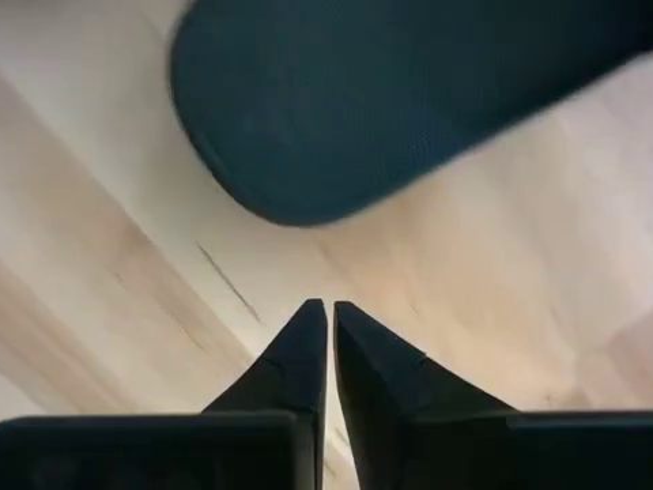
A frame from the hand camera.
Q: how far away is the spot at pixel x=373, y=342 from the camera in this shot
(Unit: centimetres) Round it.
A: 8 cm
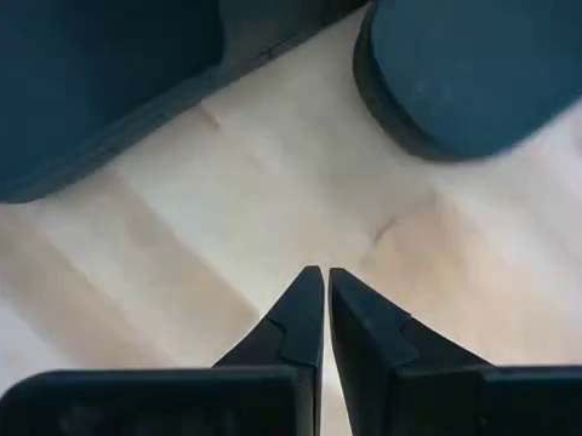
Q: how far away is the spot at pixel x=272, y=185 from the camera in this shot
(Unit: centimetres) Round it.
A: 17 cm
